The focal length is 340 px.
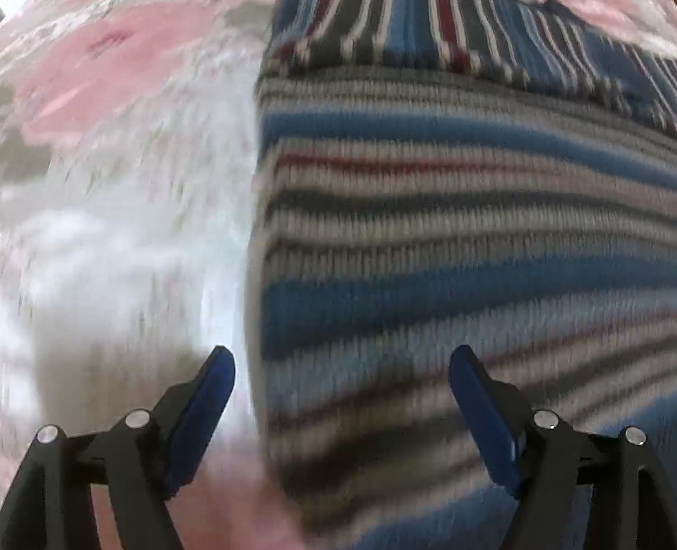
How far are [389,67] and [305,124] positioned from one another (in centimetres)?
8.1

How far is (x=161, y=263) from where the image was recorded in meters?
0.149

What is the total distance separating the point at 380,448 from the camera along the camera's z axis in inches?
4.98

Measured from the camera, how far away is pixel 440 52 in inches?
7.69

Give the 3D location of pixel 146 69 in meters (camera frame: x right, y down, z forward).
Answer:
(-0.144, -0.152, 0.194)

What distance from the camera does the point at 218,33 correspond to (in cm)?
21.2

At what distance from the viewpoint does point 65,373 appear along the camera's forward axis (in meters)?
0.125

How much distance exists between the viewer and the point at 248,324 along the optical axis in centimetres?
14.1

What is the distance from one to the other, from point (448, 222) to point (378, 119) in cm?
7.4

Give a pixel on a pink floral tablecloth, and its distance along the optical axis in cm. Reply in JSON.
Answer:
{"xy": [78, 83], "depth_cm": 18.9}

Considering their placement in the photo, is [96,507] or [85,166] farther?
[85,166]

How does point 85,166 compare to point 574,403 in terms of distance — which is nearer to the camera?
point 574,403

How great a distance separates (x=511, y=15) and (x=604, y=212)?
224 mm

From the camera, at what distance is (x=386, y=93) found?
191 millimetres

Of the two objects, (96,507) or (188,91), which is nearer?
(96,507)

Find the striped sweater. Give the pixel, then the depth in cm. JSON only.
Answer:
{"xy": [481, 245], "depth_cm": 15.8}

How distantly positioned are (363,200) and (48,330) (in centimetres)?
17.7

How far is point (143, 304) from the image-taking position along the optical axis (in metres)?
0.142

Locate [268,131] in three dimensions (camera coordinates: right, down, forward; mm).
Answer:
(-38, -78, 174)
